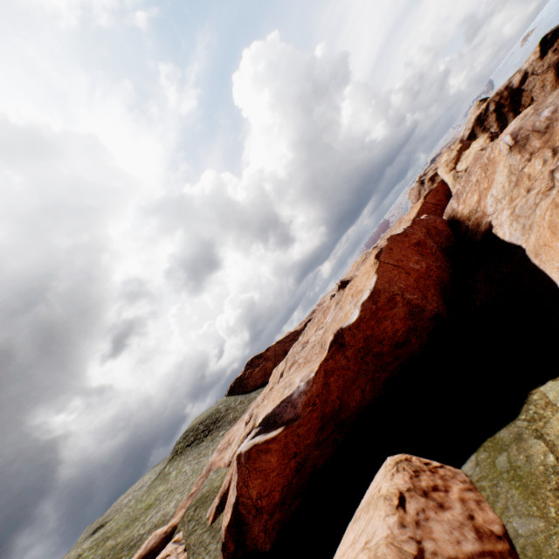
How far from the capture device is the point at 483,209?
3102 centimetres

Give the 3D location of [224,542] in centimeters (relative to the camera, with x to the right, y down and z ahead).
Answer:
(-393, 1864, 1978)

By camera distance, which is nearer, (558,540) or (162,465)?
(558,540)

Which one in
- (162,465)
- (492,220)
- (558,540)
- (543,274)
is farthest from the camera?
(162,465)

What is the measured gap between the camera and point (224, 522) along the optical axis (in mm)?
20000

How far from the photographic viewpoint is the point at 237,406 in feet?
187

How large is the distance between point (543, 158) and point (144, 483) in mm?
96684

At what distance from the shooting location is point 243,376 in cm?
6681

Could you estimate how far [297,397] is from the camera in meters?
20.5

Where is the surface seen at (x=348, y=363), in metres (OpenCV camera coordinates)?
(5.39, 6.62, 21.95)

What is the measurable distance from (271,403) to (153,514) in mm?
29851

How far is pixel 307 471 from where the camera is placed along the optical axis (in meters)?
20.1

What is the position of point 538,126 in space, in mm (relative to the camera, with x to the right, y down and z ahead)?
(22006, -13025, 23750)

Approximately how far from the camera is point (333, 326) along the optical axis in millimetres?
29016

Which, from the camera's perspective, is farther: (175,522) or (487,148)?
(487,148)

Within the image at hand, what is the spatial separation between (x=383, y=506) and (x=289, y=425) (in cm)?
899

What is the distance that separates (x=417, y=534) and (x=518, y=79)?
215 ft

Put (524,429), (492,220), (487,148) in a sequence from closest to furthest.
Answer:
(524,429) < (492,220) < (487,148)

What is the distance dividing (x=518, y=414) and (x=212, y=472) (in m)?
33.9

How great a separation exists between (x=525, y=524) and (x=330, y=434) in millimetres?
12862

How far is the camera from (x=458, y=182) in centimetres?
4366

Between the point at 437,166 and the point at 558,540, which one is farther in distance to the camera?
the point at 437,166

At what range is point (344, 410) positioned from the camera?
70.8ft
